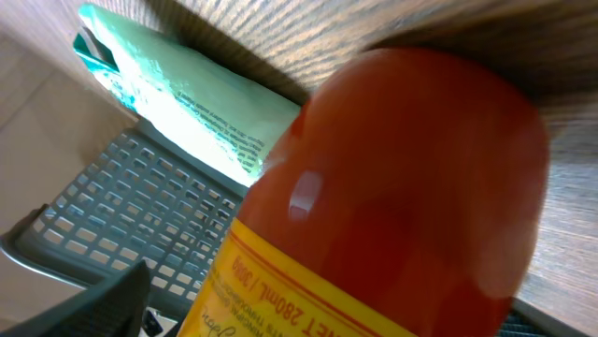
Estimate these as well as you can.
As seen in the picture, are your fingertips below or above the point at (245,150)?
below

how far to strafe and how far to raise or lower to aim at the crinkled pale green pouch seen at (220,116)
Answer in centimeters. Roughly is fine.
left: 3 centimeters, then up: 4 centimeters

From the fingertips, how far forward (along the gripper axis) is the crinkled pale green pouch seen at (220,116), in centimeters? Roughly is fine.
approx. 4 centimeters

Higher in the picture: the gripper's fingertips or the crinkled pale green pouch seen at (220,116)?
the crinkled pale green pouch seen at (220,116)

